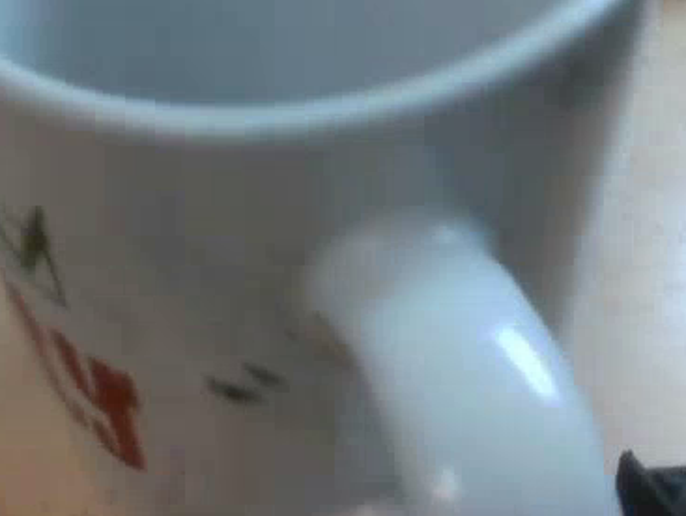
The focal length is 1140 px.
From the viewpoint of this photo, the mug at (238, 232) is 10.5cm away.
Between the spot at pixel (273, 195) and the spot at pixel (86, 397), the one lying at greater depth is the spot at pixel (86, 397).
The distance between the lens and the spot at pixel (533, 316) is 10.4cm.
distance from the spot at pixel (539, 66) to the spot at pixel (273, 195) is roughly 2.7cm
